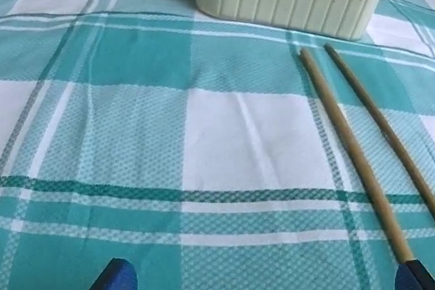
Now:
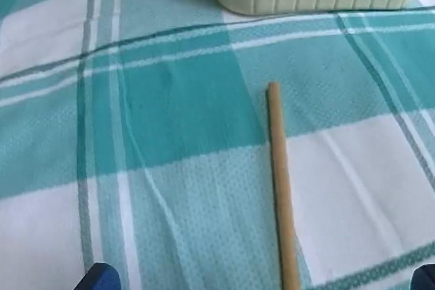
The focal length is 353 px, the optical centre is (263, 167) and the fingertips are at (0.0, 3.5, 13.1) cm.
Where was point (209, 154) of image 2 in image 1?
[140, 85]
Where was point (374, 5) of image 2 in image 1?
[325, 31]
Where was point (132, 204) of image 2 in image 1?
[68, 101]
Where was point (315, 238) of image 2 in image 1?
[199, 157]
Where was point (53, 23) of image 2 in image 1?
out of view
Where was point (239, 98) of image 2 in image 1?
[181, 60]
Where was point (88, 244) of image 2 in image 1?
[24, 117]
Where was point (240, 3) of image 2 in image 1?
[210, 5]
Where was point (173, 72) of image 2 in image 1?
[140, 36]
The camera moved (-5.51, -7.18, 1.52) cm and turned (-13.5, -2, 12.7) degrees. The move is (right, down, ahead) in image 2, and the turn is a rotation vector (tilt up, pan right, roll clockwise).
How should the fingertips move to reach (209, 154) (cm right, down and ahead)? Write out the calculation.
In image 1: (140, 85)
Lens distortion: significant, but it mostly cancels in the depth
Without the rotation = (140, 85) rotated by (13.5, 2, -12.7) degrees = (119, 24)
Shift in y = 24 - 154 = -130 px
Pixels from centre = 24 - 167 = -143 px
Depth = (focal length × move down - pixels from centre × move ahead) / shift = (353 × (-7.18) - (-143) × 1.52) / (-130) = (-2534.54 - (-217.36)) / (-130) = -2317.18 / (-130) = 17.8 cm
Right of the camera = (x - centre x) × depth / focal length = (209 - 263) × 17.8 / 353 = -2.7 cm
Down from the camera = (y - centre y) × depth / focal length = (154 - 167) × 17.8 / 353 = -0.7 cm
Offset = (right, down, depth) - fingertips = (-2.7, -0.7, 17.8) - (0.0, 3.5, 13.1) = (-2.7, -4.2, 4.7) cm
Would closing now pinch that exact spot? no
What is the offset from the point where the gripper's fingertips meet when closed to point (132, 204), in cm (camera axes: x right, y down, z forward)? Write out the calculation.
In image 1: (68, 101)
Lens distortion: significant, but it mostly cancels in the depth
Without the rotation = (68, 101) rotated by (13.5, 2, -12.7) degrees = (53, 59)
Shift in y = 59 - 204 = -145 px
Pixels from centre = 59 - 167 = -108 px
Depth = (focal length × move down - pixels from centre × move ahead) / shift = (353 × (-7.18) - (-108) × 1.52) / (-145) = (-2534.54 - (-164.16)) / (-145) = -2370.38 / (-145) = 16.3 cm
Right of the camera ≈ -6.4 cm
Down from the camera ≈ 1.8 cm
Offset = (right, down, depth) - fingertips = (-6.4, 1.8, 16.3) - (0.0, 3.5, 13.1) = (-6.4, -1.7, 3.2) cm
Would closing now pinch that exact spot? no
